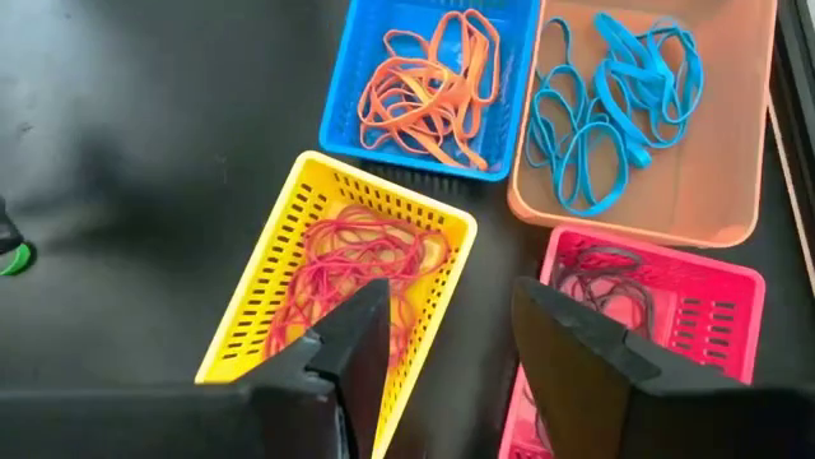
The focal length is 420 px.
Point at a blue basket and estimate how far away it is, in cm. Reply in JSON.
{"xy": [511, 19], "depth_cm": 29.8}
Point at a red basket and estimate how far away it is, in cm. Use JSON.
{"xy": [706, 291], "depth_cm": 24.6}
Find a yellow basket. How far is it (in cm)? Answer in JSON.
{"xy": [326, 185], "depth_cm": 27.8}
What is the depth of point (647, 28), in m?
0.294
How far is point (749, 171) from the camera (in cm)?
22.1
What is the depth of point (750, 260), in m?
0.275
